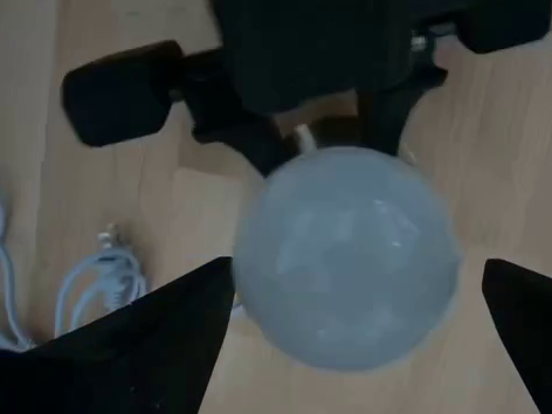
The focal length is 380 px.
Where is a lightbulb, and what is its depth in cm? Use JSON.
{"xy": [346, 260], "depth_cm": 9.3}
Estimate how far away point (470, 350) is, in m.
0.256
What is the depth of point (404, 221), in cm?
9.4
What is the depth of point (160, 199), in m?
0.239
